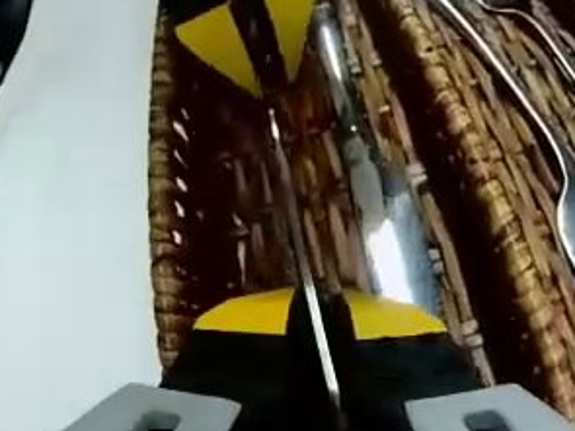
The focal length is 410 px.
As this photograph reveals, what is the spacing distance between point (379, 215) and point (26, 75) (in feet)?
0.925

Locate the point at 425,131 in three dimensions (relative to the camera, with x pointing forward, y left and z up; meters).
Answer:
(0.134, -0.048, 0.028)

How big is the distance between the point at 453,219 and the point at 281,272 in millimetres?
60

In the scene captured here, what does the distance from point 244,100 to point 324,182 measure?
0.055m

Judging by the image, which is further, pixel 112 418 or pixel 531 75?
pixel 531 75

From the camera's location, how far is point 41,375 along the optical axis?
16.5 centimetres

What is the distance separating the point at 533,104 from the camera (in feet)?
0.431

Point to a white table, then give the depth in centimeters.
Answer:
(55, 207), 19.8 centimeters

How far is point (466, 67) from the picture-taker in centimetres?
14.6

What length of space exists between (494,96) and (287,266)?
100 mm

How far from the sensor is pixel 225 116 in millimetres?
171

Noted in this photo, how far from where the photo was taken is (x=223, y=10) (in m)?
0.128

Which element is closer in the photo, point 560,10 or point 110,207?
point 560,10

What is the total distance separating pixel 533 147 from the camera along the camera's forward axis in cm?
12.8

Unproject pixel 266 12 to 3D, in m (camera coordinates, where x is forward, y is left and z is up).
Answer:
(0.138, 0.008, 0.073)

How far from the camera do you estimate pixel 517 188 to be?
126 millimetres

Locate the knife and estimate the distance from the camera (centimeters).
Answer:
(293, 197), 14.9 centimeters

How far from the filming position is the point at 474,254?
113mm

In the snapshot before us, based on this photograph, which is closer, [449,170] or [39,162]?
[449,170]
